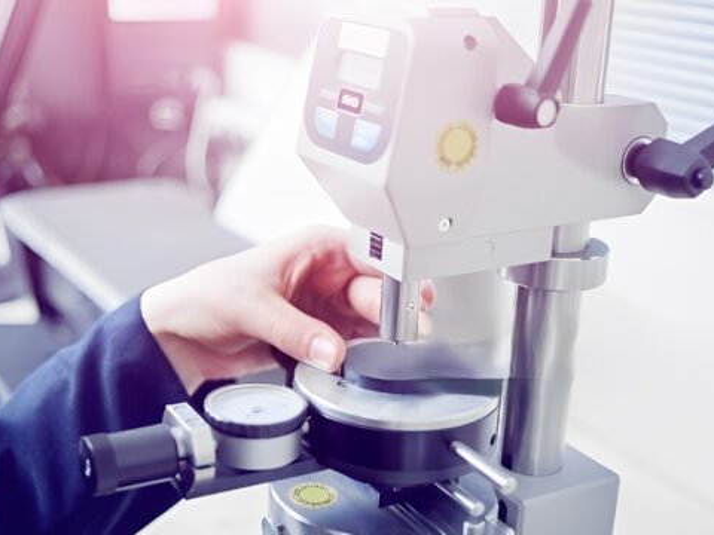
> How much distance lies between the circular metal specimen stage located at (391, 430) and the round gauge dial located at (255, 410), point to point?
6.9 cm
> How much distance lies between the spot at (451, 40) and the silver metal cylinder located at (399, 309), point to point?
14.5 cm
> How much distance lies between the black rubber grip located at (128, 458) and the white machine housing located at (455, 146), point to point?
21.2 cm
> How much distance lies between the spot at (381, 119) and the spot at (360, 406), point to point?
15.5 cm
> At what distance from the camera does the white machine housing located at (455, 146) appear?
67.9 cm
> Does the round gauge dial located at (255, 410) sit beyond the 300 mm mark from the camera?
yes
